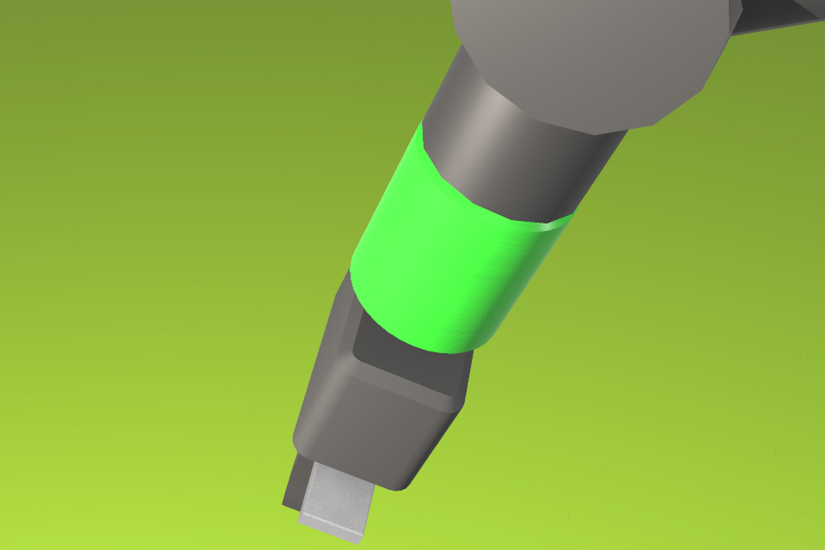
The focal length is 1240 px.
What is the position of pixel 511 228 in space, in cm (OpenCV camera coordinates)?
(2.6, -1.2, 32.6)

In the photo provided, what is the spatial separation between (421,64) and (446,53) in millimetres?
75

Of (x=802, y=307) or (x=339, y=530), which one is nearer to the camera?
(x=339, y=530)

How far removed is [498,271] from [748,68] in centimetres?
244.0

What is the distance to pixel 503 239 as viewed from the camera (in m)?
0.33

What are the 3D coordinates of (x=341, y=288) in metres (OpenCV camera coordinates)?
(-0.024, 0.005, 0.420)

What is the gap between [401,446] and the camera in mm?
370

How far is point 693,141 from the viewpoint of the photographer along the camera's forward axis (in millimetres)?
2376

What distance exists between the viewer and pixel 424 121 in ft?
1.10

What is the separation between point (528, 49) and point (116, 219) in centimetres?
187.8

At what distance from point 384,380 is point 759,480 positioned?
4.609 ft

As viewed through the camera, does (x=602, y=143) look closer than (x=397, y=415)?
Yes

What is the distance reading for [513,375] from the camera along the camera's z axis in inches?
71.11

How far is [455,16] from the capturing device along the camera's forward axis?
0.28 m

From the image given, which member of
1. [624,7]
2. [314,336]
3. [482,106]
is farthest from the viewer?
[314,336]

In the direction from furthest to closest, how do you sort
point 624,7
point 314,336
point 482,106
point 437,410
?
1. point 314,336
2. point 437,410
3. point 482,106
4. point 624,7

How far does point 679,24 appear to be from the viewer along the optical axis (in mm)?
262

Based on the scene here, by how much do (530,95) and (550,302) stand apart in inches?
66.03

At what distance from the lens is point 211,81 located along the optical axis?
2.49 metres

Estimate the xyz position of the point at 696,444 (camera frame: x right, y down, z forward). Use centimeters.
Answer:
(39.1, 23.4, 170.5)

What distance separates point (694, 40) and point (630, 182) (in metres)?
2.02

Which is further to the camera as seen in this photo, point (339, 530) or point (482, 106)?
point (339, 530)

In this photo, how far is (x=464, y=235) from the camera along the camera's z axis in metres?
0.33
